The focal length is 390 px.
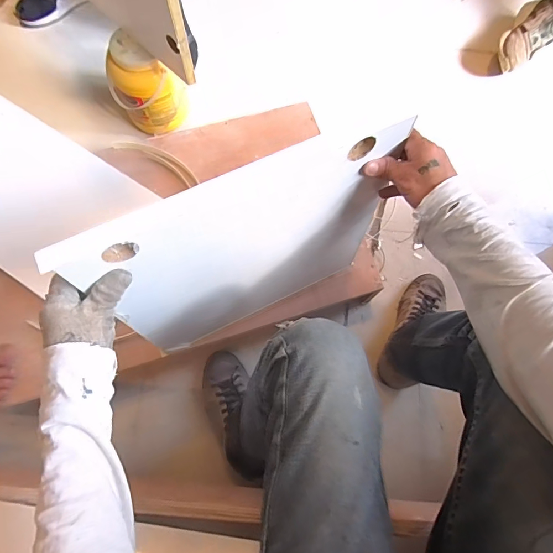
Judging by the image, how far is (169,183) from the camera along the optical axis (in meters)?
0.833

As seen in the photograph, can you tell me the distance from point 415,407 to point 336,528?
57.5cm

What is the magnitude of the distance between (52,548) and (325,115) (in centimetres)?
168.3

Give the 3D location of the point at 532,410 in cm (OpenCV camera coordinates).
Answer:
(23.4, 12.3, 36.0)

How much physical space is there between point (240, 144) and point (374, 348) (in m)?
0.558

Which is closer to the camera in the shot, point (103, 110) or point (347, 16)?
point (103, 110)

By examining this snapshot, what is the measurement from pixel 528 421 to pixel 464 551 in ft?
0.457

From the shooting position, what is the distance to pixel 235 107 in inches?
68.46

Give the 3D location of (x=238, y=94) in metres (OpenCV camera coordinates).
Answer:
(-0.164, -0.780, 1.682)

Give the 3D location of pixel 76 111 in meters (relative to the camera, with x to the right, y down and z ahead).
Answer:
(-0.534, -0.441, 1.050)

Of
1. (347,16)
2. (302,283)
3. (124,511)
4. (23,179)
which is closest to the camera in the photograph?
(124,511)

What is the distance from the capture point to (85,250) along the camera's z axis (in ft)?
1.195

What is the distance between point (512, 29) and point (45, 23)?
4.226 ft

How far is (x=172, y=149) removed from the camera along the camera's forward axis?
874 mm

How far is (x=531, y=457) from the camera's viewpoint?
0.361 meters

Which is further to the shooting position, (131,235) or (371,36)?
(371,36)

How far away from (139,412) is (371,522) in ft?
2.035

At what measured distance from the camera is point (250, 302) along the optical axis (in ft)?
2.240

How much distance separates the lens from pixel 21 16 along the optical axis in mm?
1065

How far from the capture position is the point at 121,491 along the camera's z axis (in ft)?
1.174

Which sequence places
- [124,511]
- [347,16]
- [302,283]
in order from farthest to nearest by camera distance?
[347,16]
[302,283]
[124,511]

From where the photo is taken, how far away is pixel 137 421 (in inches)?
32.91

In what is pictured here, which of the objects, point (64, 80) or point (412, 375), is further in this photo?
point (64, 80)
